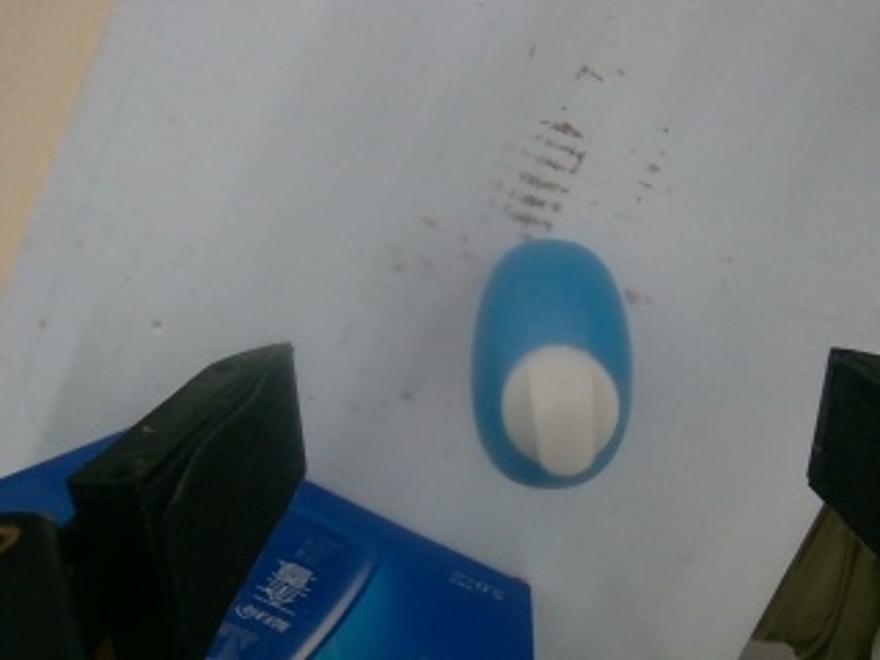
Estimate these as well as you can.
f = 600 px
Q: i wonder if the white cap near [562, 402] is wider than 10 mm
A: yep
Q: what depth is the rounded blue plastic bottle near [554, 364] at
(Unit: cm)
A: 16.6 cm
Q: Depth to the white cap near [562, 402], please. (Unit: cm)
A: 15.9 cm
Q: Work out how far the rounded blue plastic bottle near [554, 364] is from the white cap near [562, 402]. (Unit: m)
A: 0.012 m
